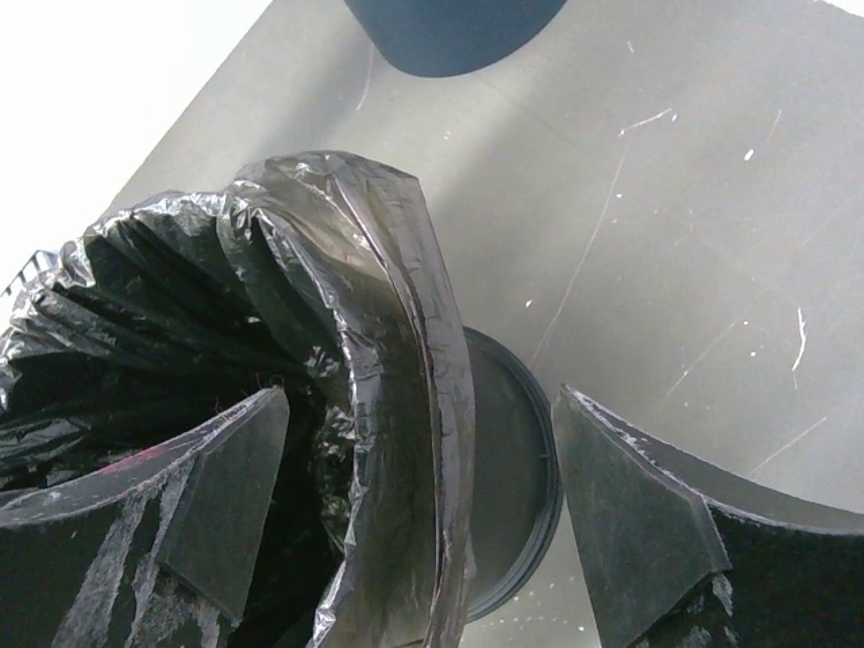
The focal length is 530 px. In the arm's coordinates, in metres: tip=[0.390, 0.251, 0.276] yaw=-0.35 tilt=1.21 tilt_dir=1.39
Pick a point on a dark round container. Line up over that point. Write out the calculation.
Dark round container: at (517, 479)
Going straight down, the gripper lands at: (466, 418)
Error right in the image ≈ -0.035 m (measured in the arm's xy plane; from this camera angle, the point appears right of the landing spot)
Error up in the image ≈ -0.016 m
Image right, in the arm's axes = (cos(yaw), sin(yaw)) = (cos(-0.35), sin(-0.35)) = (0.939, -0.343)
Image up, in the arm's axes = (-sin(yaw), cos(yaw)) = (0.343, 0.939)
Move = error right × image right + error up × image up = -0.035 × (0.939, -0.343) + (-0.016) × (0.343, 0.939) = (-0.038, -0.003) m
Target = tip + move = (0.390, 0.251) + (-0.038, -0.003) = (0.352, 0.248) m
Length of the move = √((-0.038)² + (-0.003)²) = 0.038 m
Lined up before moving (within 0.02 m)? 0.038 ≥ 0.02, so no
